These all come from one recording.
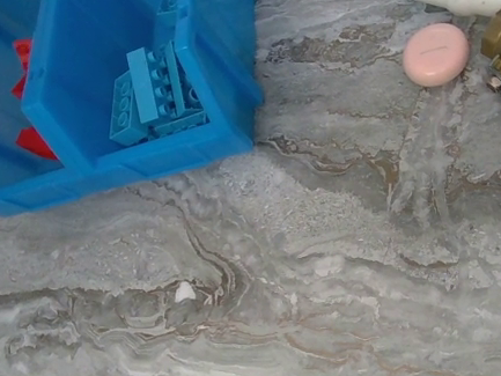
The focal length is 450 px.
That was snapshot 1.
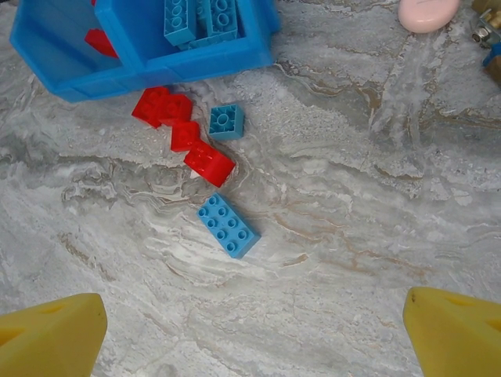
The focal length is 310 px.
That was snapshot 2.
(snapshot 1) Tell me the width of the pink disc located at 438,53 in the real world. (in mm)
Approximately 48 mm.

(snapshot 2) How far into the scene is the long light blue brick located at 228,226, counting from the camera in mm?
Depth: 297 mm.

